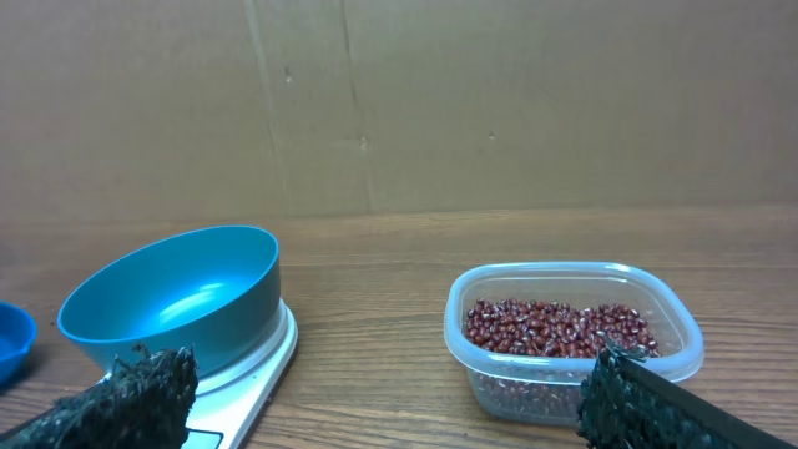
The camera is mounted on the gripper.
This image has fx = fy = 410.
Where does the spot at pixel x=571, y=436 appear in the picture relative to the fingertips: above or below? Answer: Below.
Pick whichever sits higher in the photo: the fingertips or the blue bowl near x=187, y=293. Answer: The blue bowl near x=187, y=293.
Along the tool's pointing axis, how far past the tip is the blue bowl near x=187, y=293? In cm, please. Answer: 26.3 cm.
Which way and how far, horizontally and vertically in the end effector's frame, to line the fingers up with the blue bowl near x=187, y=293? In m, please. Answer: Left 0.210 m; down 0.160 m.
